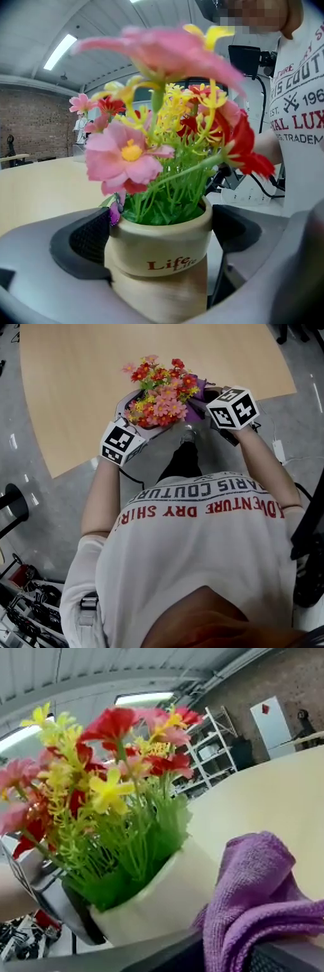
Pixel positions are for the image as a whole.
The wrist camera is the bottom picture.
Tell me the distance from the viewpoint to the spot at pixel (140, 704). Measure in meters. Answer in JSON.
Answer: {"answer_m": 4.155}
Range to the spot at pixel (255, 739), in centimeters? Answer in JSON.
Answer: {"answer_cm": 360.2}
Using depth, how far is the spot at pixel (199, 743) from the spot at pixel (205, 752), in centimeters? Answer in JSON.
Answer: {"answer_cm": 26.6}
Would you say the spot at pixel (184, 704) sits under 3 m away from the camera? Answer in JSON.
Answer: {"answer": false}
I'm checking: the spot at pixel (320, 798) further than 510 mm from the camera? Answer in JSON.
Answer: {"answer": false}
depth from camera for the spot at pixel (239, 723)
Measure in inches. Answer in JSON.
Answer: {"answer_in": 148.8}
